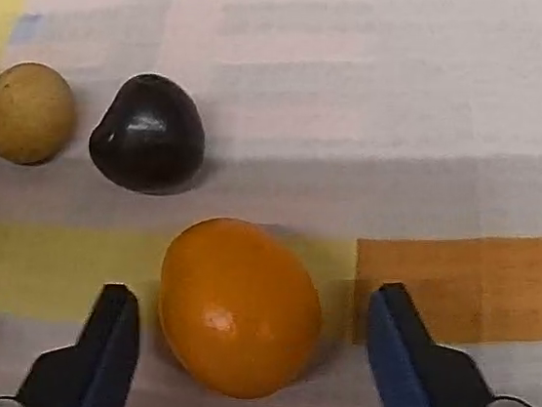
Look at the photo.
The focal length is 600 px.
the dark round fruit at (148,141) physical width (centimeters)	2.6
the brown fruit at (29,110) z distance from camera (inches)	5.7
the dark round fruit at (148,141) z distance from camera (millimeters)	137
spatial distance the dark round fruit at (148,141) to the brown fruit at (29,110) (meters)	0.035
